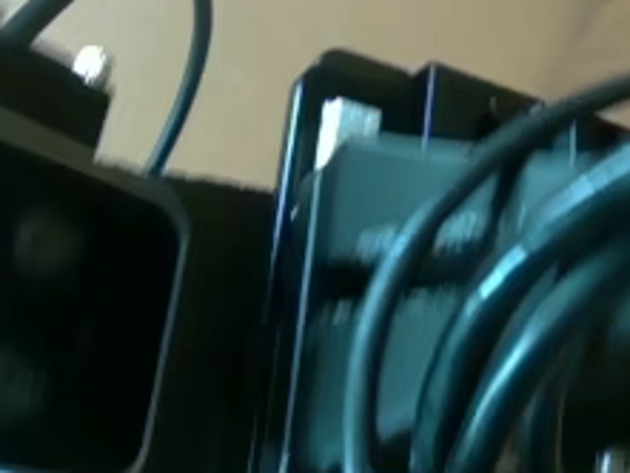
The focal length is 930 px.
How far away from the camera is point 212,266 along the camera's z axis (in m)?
0.160

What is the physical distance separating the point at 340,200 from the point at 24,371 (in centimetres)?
5.1

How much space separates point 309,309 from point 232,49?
0.948 meters

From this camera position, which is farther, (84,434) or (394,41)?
(394,41)

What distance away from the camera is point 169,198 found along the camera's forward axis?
0.458 feet

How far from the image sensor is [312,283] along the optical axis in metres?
0.146

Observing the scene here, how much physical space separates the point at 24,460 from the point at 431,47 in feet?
3.445

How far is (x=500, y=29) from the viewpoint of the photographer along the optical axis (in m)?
1.151

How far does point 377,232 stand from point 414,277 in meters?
0.018

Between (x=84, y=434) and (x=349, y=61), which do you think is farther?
(x=349, y=61)

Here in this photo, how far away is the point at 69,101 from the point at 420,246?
53mm

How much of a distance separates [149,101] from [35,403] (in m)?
0.934

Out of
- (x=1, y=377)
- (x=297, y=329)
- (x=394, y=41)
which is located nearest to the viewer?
(x=1, y=377)

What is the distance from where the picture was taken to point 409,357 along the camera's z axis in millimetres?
127

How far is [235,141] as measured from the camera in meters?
1.068

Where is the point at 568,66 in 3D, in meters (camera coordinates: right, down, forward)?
(0.328, -0.219, 1.153)

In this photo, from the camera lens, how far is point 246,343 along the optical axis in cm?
16.6

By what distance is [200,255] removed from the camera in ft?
0.520

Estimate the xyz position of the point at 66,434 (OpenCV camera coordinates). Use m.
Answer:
(-0.032, 0.026, 0.129)

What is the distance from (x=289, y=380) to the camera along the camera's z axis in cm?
14.4

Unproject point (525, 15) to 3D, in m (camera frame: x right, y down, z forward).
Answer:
(0.273, -0.286, 1.159)

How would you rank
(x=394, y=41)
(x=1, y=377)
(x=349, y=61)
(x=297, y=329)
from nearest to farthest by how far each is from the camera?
(x=1, y=377)
(x=297, y=329)
(x=349, y=61)
(x=394, y=41)
